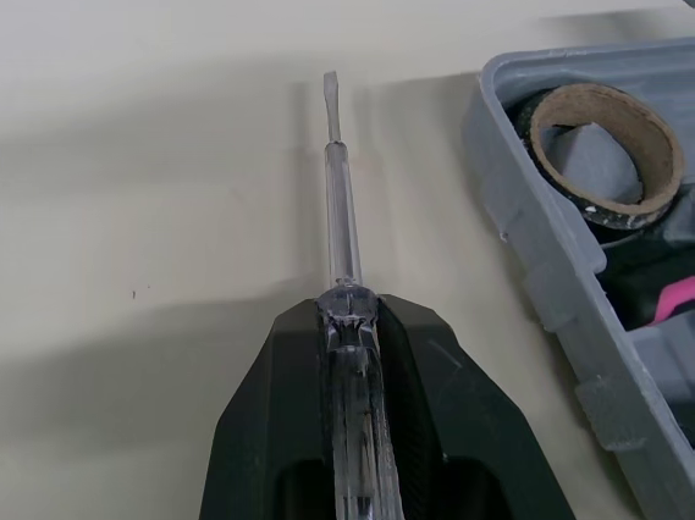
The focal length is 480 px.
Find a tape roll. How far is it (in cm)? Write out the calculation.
Position in the image: (577, 105)
Edge pixels: (546, 92), (664, 210)
Span in the image = sqrt((664 - 546)^2 + (210 - 92)^2) = 167 px
Actual span: about 4.0 cm
Distance = focal length * actual span / span in the image = 480 * 4.0 / 167 = 11.5 cm
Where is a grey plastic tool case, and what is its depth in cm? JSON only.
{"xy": [625, 369], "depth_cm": 8.8}
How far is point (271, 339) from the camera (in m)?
0.084
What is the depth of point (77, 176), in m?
0.113
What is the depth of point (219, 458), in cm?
6.2
